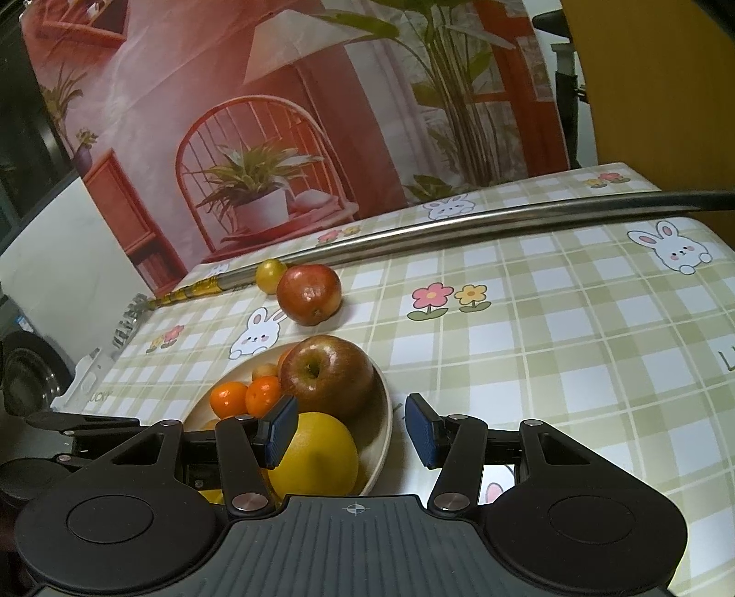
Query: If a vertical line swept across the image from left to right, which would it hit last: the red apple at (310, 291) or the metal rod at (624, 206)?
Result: the metal rod
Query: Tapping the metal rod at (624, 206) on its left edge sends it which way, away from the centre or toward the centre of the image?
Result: away from the centre
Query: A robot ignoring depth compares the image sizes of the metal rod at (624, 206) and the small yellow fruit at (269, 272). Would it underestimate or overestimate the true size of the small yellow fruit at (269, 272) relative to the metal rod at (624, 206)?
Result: underestimate
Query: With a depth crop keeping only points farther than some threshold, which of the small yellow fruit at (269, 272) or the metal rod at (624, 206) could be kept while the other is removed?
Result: the small yellow fruit
